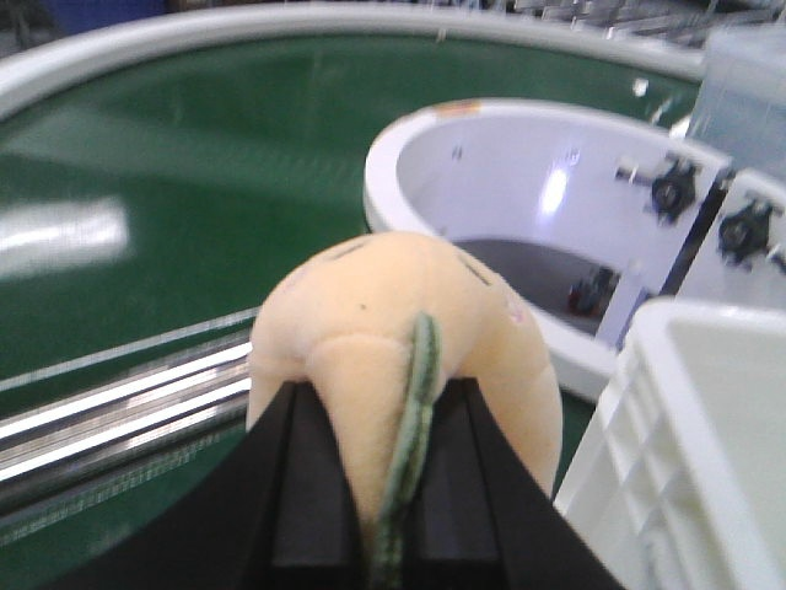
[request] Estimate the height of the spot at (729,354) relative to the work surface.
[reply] 21.2 centimeters.
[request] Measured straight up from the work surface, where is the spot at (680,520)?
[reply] 20.6 centimeters.
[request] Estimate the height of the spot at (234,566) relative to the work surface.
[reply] 31.7 centimeters.
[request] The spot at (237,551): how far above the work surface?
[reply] 31.6 centimeters.
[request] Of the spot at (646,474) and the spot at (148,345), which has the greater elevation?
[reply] The spot at (646,474).
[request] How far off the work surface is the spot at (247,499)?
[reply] 31.1 centimeters.
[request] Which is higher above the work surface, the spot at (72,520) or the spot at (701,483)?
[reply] The spot at (701,483).
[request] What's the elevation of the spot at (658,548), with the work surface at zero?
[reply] 18.6 centimeters.
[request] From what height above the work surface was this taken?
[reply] 38.5 centimeters.
